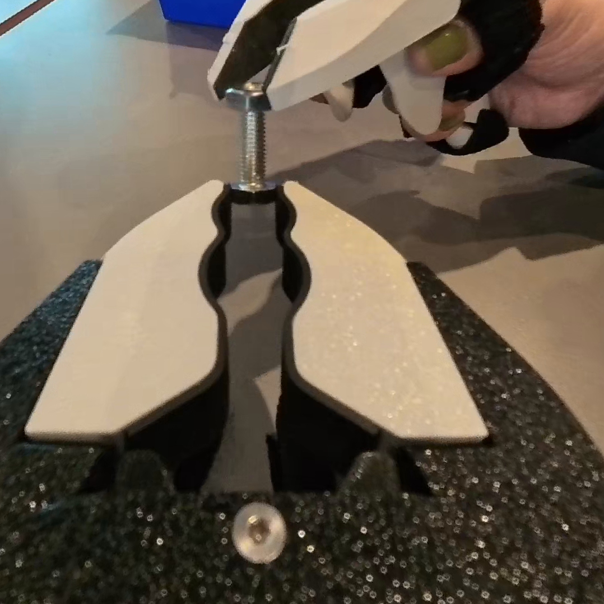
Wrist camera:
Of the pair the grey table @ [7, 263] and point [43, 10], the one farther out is point [43, 10].
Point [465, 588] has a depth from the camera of 5.4 cm.
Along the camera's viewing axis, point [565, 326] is 20.6 cm out.
